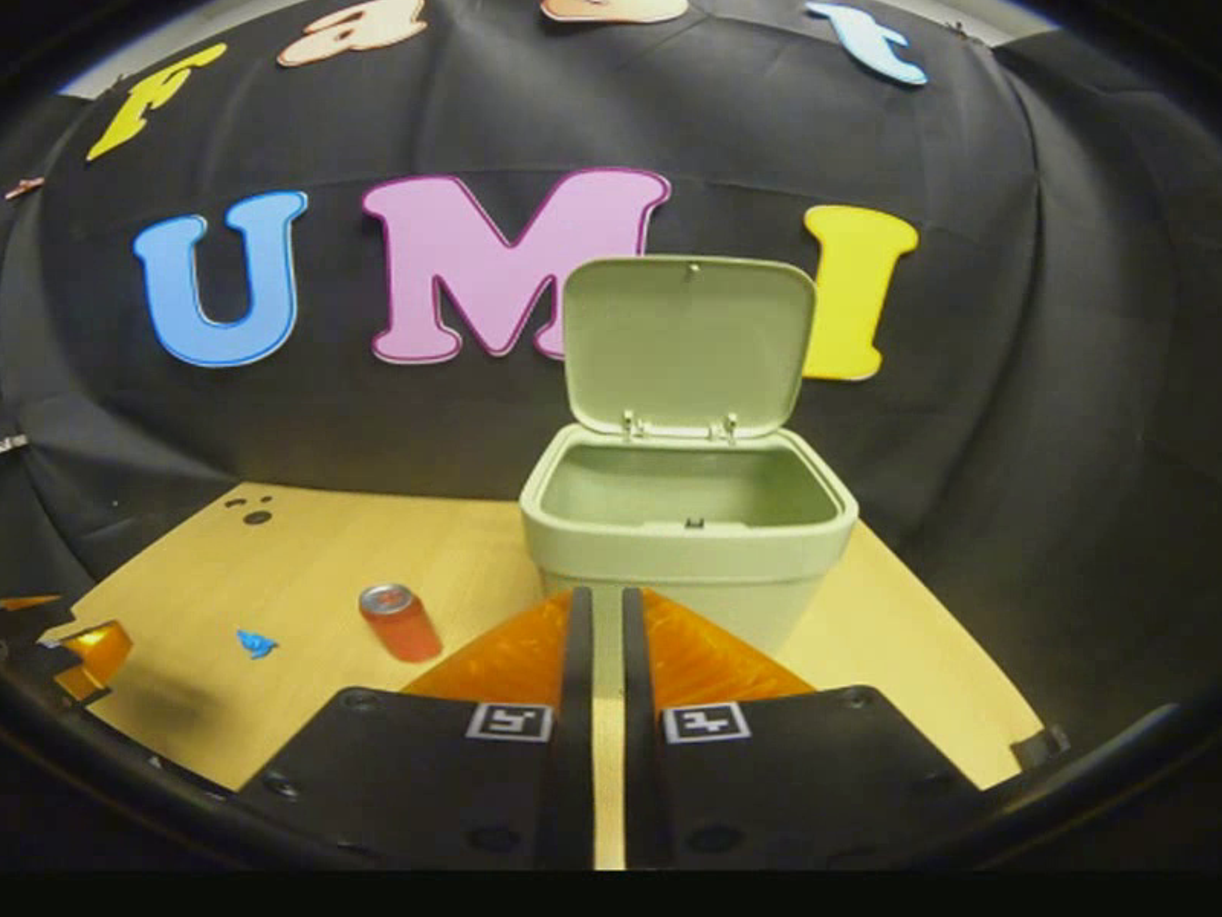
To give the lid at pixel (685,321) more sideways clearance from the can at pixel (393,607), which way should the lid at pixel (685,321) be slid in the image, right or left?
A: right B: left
A
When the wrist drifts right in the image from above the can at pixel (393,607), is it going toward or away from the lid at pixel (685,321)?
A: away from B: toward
B
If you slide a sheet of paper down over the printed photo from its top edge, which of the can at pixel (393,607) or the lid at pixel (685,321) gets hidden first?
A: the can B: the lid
B
